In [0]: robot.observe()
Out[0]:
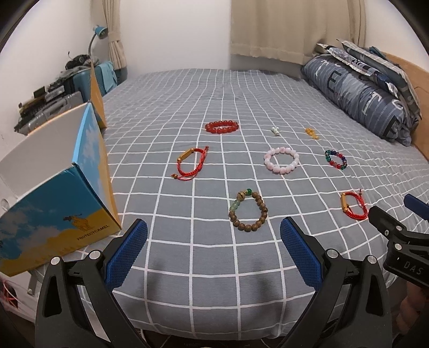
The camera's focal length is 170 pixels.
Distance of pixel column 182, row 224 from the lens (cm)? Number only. 19.9
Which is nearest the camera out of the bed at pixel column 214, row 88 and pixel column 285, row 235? pixel column 285, row 235
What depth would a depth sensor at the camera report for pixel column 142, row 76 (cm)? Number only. 100.7
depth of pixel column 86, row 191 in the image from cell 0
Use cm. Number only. 12.5
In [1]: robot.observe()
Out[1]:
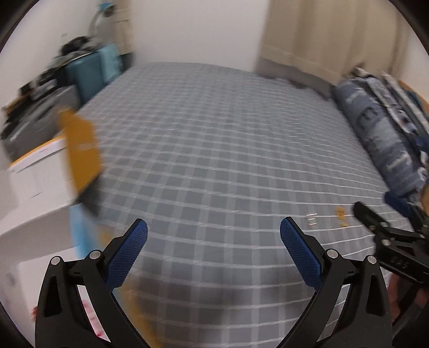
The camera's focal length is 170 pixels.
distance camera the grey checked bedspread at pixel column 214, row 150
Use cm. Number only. 44.4
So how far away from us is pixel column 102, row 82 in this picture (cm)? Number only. 66.5
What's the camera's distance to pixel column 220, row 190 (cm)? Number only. 35.3
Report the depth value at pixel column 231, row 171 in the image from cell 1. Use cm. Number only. 39.7
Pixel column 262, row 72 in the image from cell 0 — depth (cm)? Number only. 100.5
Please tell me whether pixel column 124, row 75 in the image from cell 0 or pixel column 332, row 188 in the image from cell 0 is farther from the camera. pixel column 124, row 75 in the image from cell 0
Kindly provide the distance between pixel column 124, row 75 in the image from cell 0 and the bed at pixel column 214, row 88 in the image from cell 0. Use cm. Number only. 87.7
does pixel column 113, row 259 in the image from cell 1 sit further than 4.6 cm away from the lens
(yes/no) yes
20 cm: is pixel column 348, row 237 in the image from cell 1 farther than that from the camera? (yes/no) yes
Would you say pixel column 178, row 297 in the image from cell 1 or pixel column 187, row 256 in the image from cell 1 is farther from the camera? pixel column 187, row 256 in the image from cell 1
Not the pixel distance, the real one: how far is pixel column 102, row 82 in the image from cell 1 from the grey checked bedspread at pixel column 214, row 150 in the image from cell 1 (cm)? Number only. 81.8
